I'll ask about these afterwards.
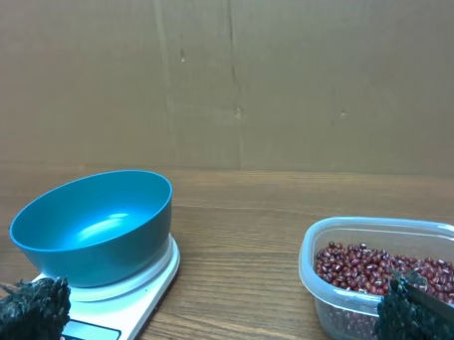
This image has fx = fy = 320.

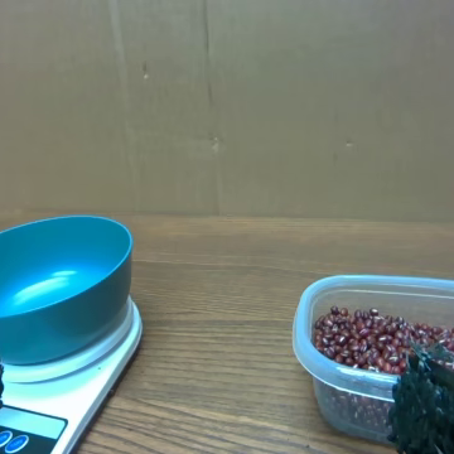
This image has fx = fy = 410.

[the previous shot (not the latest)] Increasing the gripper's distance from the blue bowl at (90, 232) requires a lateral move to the right.
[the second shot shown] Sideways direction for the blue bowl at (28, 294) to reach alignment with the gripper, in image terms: right.
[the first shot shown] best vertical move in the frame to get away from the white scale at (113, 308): up
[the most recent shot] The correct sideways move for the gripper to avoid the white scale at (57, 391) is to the right.
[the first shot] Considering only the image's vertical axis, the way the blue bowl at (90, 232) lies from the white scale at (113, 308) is up.
